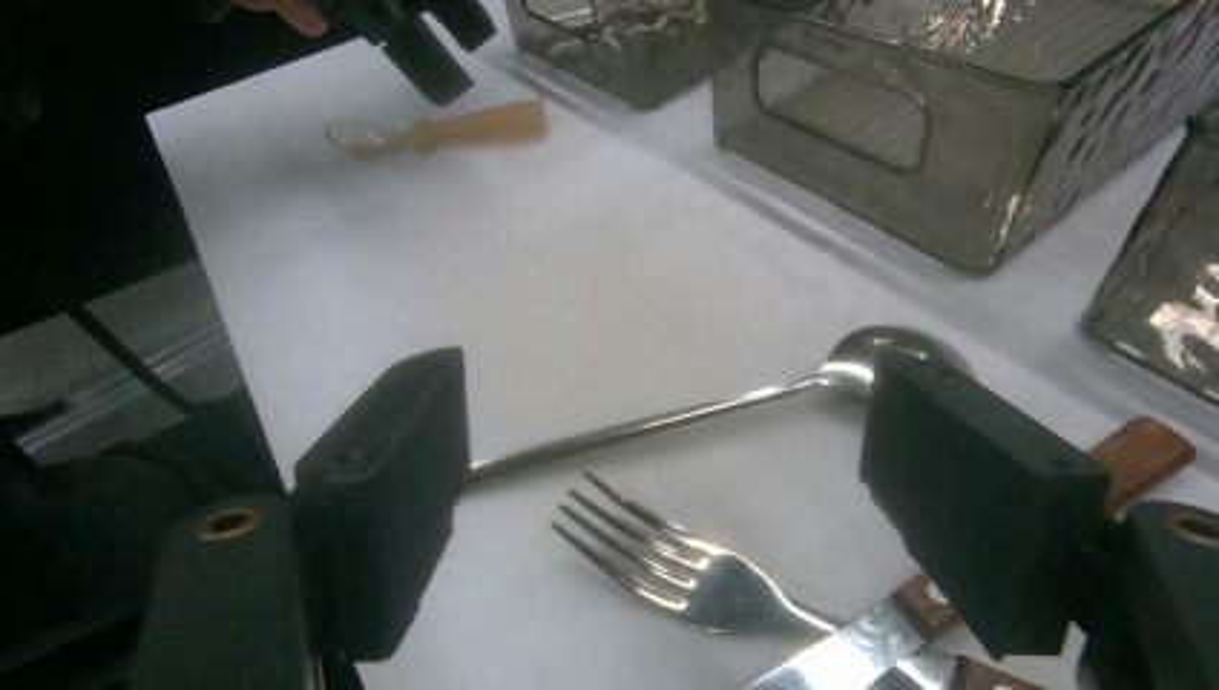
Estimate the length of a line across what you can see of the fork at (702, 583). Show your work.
Real size ≈ 7.6 cm
Opposite edges: (561, 507), (799, 635)
Size in pixels = √((799 − 561)² + (635 − 507)²) = 270 px
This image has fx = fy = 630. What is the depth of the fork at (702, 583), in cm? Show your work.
Depth = focal length × real size / size in pixels = 630 × 7.6 / 270 = 17.7 cm
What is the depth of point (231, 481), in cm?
29.2
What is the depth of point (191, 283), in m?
1.348
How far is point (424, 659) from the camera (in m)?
0.173
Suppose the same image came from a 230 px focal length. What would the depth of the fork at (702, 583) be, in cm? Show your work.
Depth = focal length × real size / size in pixels = 230 × 7.6 / 270 = 6.5 cm
